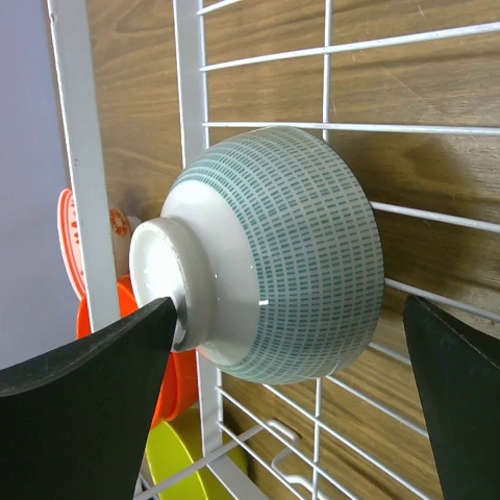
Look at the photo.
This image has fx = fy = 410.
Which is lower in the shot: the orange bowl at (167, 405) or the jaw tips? the orange bowl at (167, 405)
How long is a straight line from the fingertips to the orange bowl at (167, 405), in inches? around 6 inches
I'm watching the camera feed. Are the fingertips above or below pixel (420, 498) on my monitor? above
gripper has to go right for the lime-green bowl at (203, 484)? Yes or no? no
